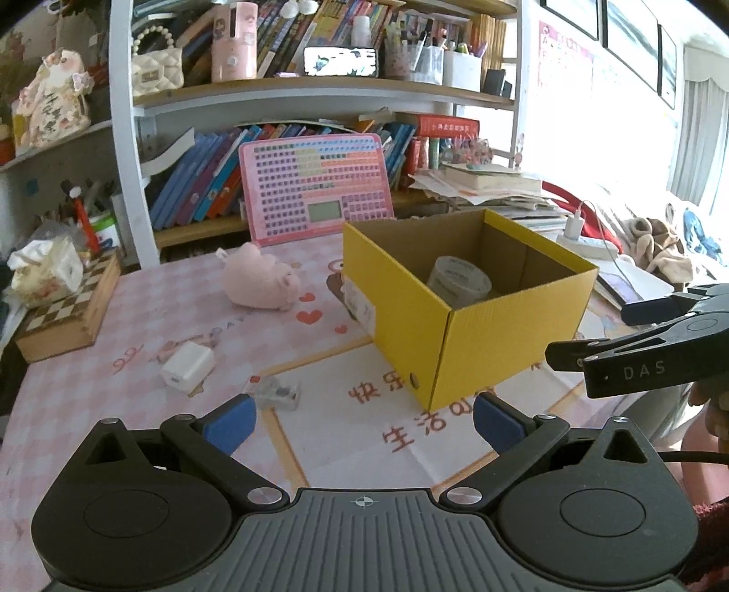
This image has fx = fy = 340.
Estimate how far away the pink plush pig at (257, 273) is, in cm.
47.2
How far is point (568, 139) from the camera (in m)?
1.272
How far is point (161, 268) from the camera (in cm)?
56.9
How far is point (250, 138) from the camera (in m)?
0.620
